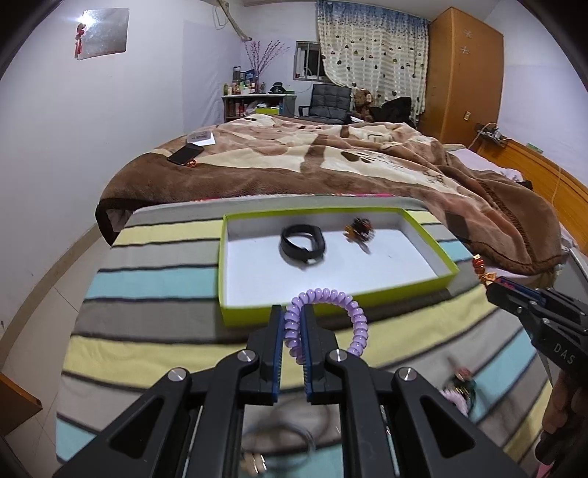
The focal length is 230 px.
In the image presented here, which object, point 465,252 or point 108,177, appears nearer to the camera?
point 465,252

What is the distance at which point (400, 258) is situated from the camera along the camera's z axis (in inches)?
11.25

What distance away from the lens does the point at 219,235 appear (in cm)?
30.5

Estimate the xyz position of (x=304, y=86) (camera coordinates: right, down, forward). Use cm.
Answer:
(16.2, -193.8, 211.7)

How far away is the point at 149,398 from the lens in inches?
1.84

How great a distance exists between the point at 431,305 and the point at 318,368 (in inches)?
8.70

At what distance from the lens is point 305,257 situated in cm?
26.5

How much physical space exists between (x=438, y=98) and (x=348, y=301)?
7.565ft

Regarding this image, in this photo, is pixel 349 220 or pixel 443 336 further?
pixel 349 220

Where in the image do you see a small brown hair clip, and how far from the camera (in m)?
(359, 229), 0.302 m

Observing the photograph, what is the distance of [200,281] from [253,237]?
9.8cm

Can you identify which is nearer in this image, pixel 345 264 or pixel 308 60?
pixel 345 264

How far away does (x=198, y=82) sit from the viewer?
154.8 centimetres

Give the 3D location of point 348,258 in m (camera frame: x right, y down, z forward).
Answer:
(0.073, 0.007, 0.280)

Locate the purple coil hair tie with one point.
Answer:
(332, 319)

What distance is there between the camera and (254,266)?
26.0 cm

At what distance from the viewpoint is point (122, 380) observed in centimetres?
13.6

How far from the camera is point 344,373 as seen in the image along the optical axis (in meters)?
0.065

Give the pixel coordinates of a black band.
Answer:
(301, 242)

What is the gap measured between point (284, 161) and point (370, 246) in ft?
1.790
